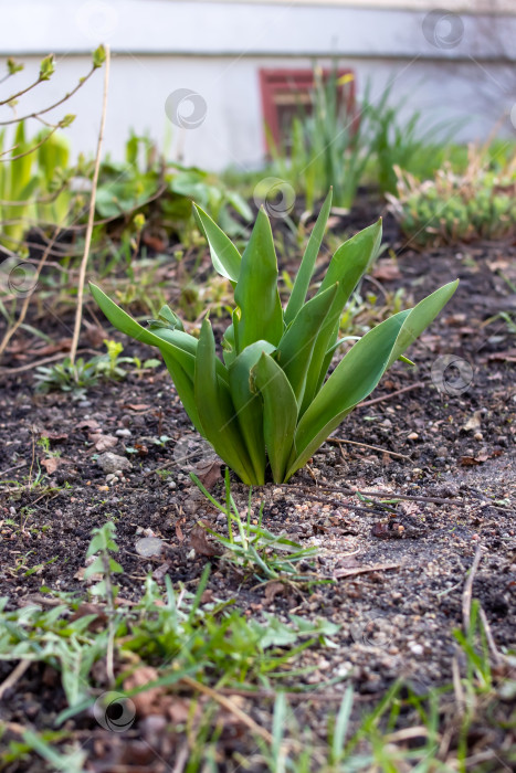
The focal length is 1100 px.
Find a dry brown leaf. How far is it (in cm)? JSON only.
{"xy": [147, 696], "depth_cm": 59.7}
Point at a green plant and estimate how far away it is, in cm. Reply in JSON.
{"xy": [277, 349], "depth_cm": 75.7}
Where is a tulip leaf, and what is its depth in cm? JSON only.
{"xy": [361, 372], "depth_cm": 78.7}
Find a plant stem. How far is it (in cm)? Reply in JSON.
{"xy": [90, 219], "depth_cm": 102.3}
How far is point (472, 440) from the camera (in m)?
0.914
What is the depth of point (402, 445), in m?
0.900
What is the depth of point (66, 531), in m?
0.799
